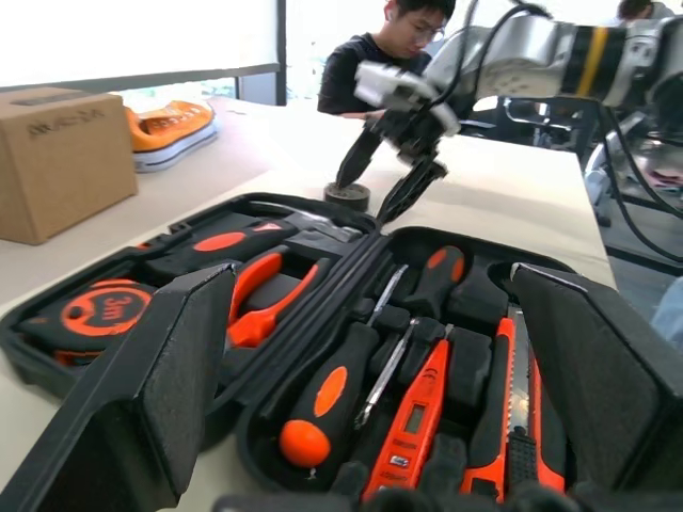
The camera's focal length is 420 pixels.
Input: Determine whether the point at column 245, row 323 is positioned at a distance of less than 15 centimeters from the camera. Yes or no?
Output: no
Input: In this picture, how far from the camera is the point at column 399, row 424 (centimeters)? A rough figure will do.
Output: around 18 centimeters
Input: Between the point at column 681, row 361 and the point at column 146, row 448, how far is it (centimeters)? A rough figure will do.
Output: around 8 centimeters
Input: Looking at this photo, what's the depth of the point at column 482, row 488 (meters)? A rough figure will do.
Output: around 0.16 meters
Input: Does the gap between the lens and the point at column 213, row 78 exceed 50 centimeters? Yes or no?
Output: yes
